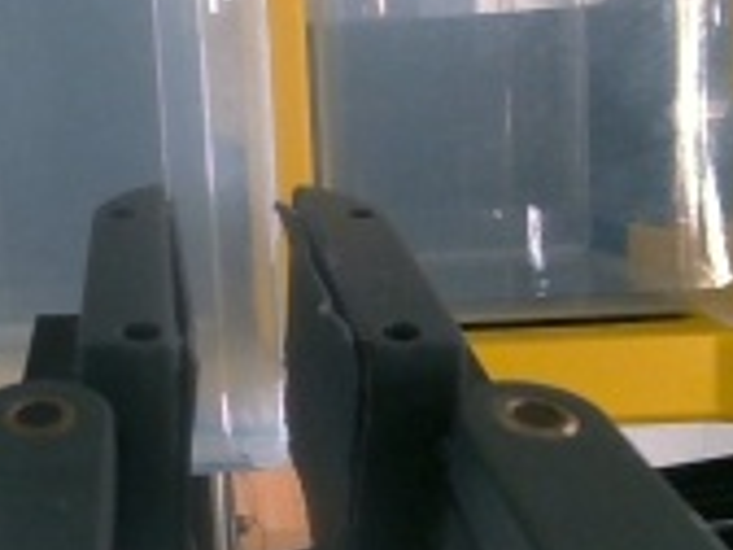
- Estimate the camera's range to the spot at (x=76, y=15). Answer in mm. No need to be exact.
= 158
- camera distance: the spot at (x=115, y=421) less than the spot at (x=730, y=381)?
= Yes
- Looking at this photo, what's the depth of the spot at (x=355, y=438) (mm)? No need to be exact.
= 80
- Distance of the spot at (x=115, y=421) relative to the spot at (x=76, y=15) (mm)? No need to be exact.
= 105
- please estimate depth for the spot at (x=412, y=491)
Answer in mm. No need to be exact.
= 81
- Could you estimate how far the spot at (x=146, y=246) is from the camera (mm)? No need to be exact.
= 88
- Work out how far the spot at (x=338, y=434) is from the camera's viewpoint. Answer in mm. No need to be exact.
= 83
